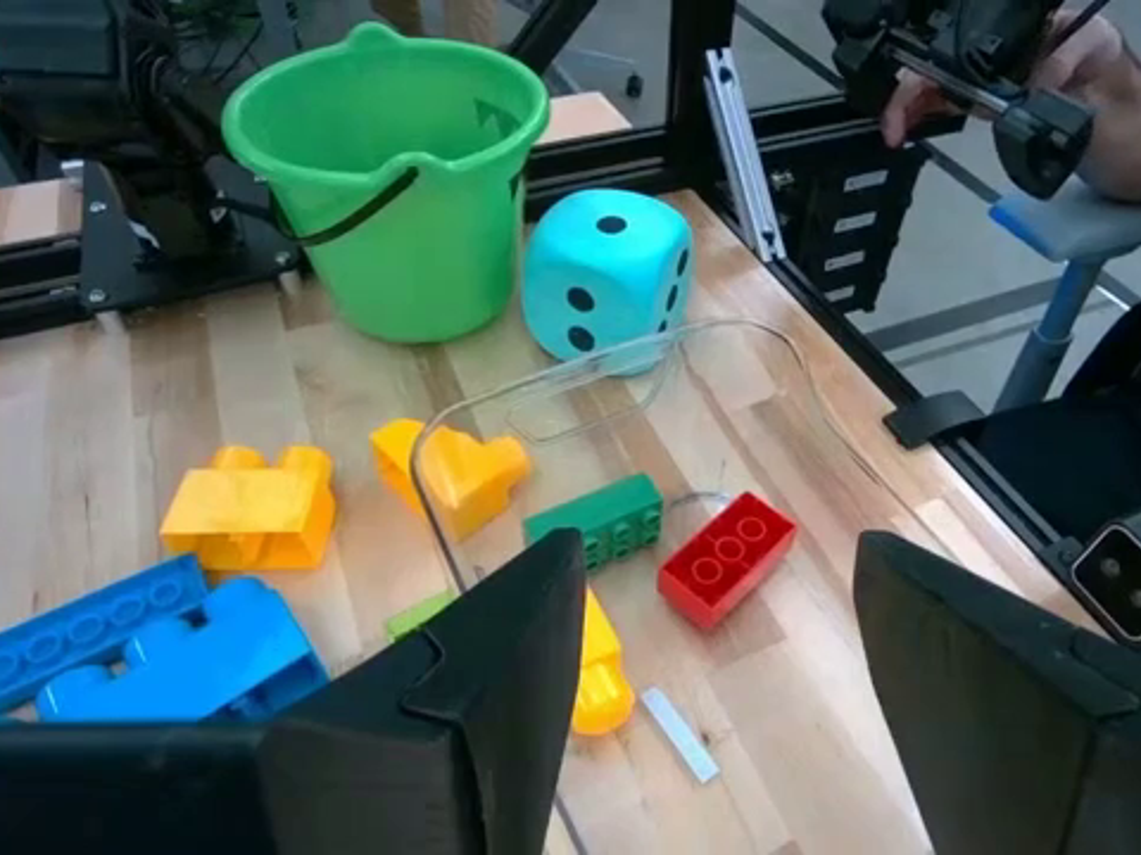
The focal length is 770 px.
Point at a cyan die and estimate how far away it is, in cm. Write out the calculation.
Location: (609, 248)
Edge pixels: (607, 191), (607, 345)
Size in the image = 345 - 191 = 154 px
Physical size: about 9.0 cm
Distance = focal length * physical size / size in the image = 770 * 9.0 / 154 = 45.0 cm
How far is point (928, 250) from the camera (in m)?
2.078
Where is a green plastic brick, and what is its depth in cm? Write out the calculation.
Location: (614, 514)
Edge pixels: (584, 497), (610, 558)
Size in the image = sqrt((610 - 584)^2 + (558 - 497)^2) = 66 px
Physical size: about 3.2 cm
Distance = focal length * physical size / size in the image = 770 * 3.2 / 66 = 37.3 cm
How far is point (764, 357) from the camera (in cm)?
48.7
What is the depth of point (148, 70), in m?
0.381
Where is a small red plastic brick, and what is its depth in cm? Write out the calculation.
Location: (730, 556)
Edge pixels: (676, 609), (773, 511)
Size in the image = sqrt((773 - 676)^2 + (609 - 511)^2) = 138 px
Physical size: about 6.5 cm
Distance = focal length * physical size / size in the image = 770 * 6.5 / 138 = 36.3 cm
